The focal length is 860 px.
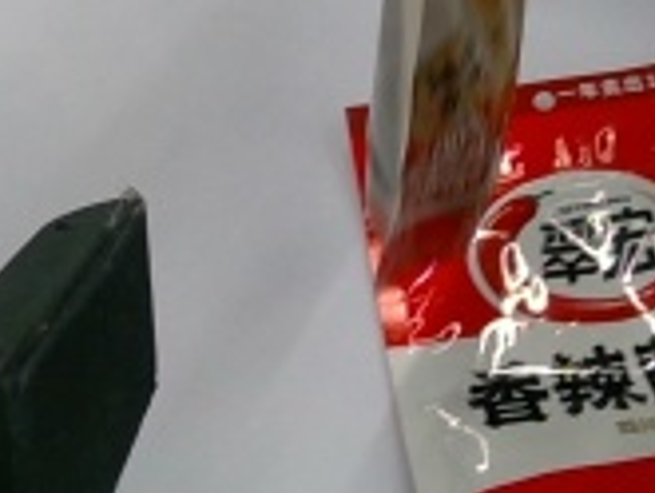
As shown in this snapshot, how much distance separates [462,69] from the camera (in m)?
0.173

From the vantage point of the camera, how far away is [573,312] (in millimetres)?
292

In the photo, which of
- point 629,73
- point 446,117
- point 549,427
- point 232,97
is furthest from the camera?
point 232,97

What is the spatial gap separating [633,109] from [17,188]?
0.245 meters

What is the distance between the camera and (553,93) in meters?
0.339

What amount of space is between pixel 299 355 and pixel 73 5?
0.720 feet

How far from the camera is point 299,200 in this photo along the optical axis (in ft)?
1.086

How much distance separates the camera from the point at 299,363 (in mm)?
292

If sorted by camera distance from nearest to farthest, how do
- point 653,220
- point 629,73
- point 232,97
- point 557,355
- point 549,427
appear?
point 549,427 < point 557,355 < point 653,220 < point 629,73 < point 232,97

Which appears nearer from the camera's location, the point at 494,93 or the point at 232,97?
the point at 494,93

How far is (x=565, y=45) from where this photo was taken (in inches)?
14.47

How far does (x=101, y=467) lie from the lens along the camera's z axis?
87 mm

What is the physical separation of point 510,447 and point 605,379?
4.2cm

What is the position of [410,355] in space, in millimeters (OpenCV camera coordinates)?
(28, 36, 289)

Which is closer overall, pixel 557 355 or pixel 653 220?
pixel 557 355

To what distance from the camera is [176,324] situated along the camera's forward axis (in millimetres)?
304

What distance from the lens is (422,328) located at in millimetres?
295

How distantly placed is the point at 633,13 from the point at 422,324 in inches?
7.29

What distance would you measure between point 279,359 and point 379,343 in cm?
3.4

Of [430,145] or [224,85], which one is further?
[224,85]

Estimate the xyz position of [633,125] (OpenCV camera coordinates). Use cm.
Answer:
(11.9, -4.7, 33.1)

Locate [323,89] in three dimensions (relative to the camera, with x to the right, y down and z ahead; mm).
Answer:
(-1, -67, 364)

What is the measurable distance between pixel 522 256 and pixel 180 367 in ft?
0.409
